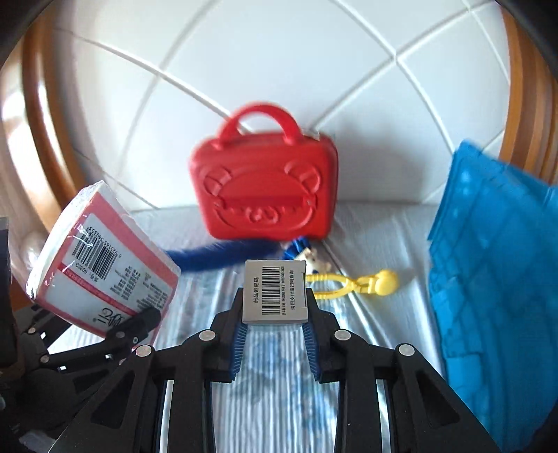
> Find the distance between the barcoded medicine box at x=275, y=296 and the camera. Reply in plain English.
3.8 inches.
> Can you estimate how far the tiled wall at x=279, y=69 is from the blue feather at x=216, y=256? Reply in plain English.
17.7 inches or so.
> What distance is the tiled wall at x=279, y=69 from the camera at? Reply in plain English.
Close to 15.7 inches.
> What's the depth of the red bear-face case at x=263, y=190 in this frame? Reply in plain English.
About 15.3 inches.
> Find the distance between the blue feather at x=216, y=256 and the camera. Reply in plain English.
Somewhere near 17.2 inches.
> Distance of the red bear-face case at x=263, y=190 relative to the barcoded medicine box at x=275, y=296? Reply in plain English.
Close to 12.3 inches.
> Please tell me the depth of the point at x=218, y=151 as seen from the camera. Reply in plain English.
It's roughly 13.6 inches from the lens.
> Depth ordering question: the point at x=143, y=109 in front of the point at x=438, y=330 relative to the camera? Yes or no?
No.
